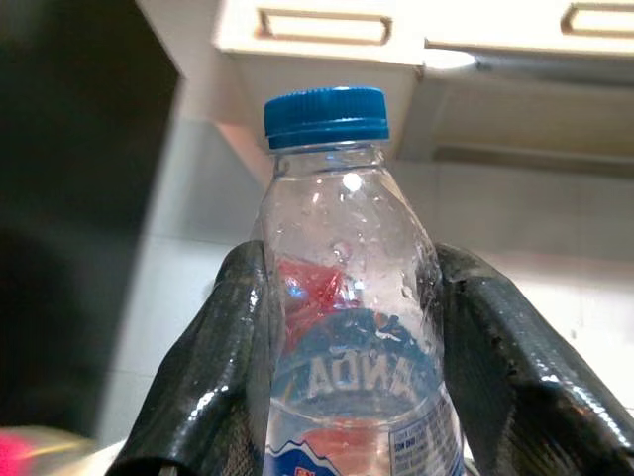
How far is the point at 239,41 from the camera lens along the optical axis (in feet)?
1.85

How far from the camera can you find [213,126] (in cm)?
90.7

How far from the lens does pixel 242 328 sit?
6.4cm

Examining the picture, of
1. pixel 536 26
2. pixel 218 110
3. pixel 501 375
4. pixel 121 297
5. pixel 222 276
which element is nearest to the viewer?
pixel 501 375

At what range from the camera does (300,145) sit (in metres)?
0.09

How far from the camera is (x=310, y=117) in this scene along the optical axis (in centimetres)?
8.1

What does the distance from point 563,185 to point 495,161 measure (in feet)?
0.52

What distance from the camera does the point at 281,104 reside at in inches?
3.31

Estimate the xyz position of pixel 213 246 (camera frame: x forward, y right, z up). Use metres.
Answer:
(0.847, -0.222, -0.027)

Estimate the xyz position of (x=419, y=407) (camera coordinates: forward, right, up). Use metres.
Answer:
(0.086, 0.022, -0.037)

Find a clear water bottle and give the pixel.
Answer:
[347,326]

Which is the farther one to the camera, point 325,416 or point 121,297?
point 121,297

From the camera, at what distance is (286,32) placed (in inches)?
22.35

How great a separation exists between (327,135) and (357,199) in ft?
0.05

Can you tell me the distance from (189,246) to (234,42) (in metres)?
0.44

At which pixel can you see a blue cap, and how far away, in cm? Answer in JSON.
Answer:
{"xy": [327, 114], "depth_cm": 8.1}

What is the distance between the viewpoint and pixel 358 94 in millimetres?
81

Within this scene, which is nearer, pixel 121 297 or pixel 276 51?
pixel 276 51

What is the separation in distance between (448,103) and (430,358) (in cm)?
61.5
